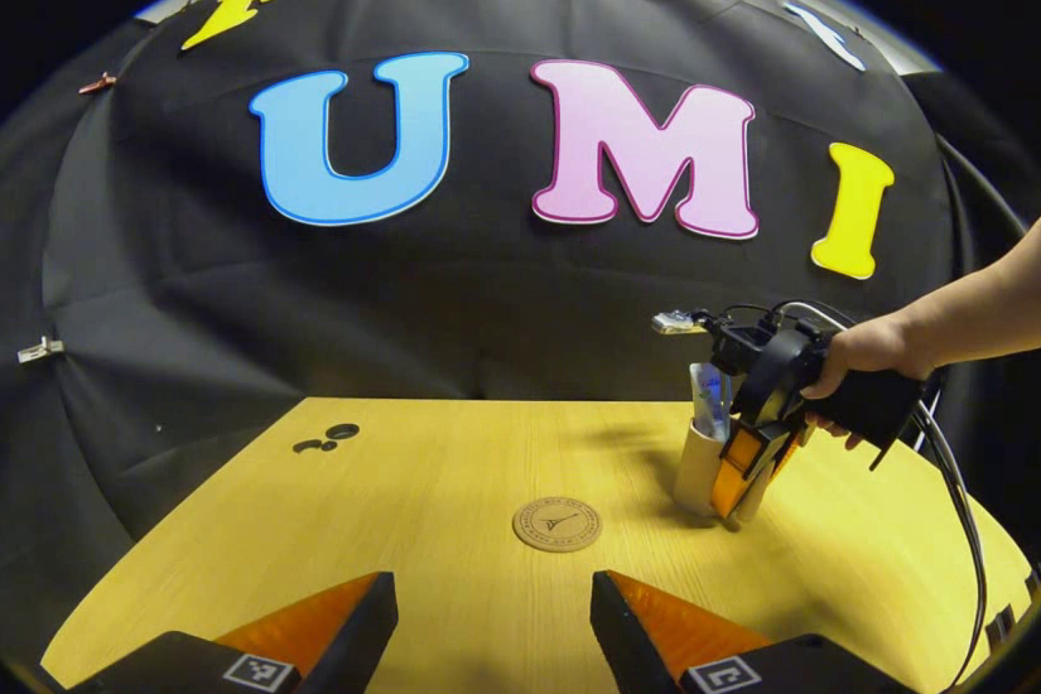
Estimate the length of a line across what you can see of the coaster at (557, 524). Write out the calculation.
Actual span ≈ 8.5 cm
Edge pixels: (512, 524), (601, 524)
Apparent span = 601 - 512 = 89 px
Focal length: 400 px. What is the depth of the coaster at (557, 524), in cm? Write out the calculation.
Distance from the camera = focal length × actual span / apparent span = 400 × 8.5 / 89 = 38.2 cm
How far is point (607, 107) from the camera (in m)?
0.40
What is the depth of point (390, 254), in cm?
52.5
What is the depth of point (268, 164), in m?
0.41
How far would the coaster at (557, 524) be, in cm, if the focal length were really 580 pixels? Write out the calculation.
Distance from the camera = focal length × actual span / apparent span = 580 × 8.5 / 89 = 55.4 cm
